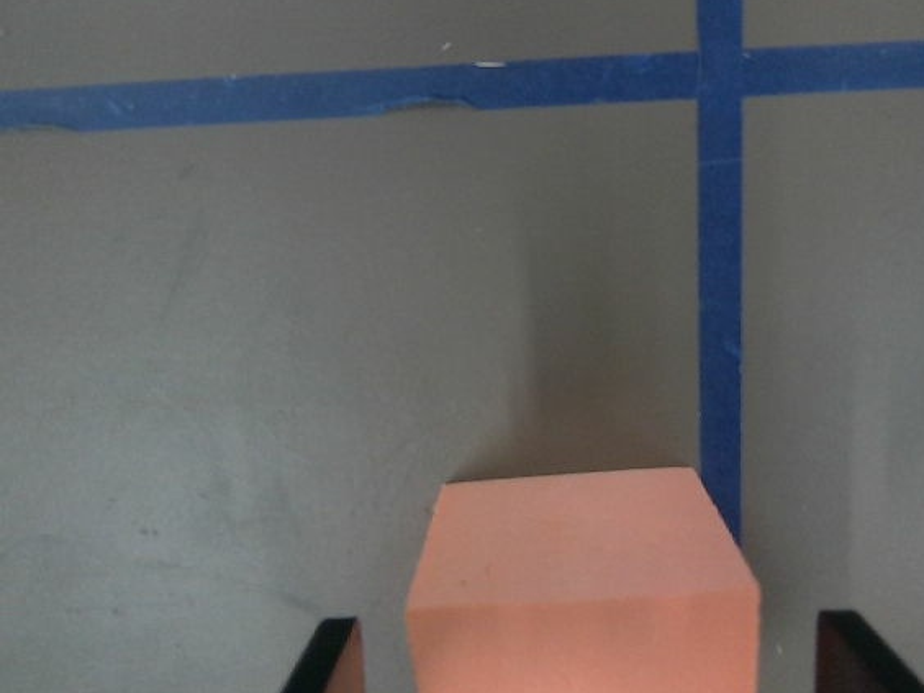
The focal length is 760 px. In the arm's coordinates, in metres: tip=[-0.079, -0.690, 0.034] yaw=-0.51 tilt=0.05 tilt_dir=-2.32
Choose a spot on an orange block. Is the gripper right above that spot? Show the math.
Orange block: at (584, 603)
Going straight down, the gripper lands at: (584, 633)
Offset right in the image ≈ -0.002 m
Offset up in the image ≈ 0.020 m
Image right, in the arm's axes = (cos(yaw), sin(yaw)) = (cos(-0.51), sin(-0.51)) = (0.873, -0.488)
Image up, in the arm's axes = (-sin(yaw), cos(yaw)) = (0.488, 0.873)
Move = offset right × image right + offset up × image up = -0.002 × (0.873, -0.488) + 0.020 × (0.488, 0.873) = (0.008, 0.018) m
Target = tip + move = (-0.079, -0.690) + (0.008, 0.018) = (-0.071, -0.672) m
Distance to move = √(0.008² + 0.018²) = 0.01970 m
Lined up (within 0.02 m)? 0.01970 < 0.02, so yes
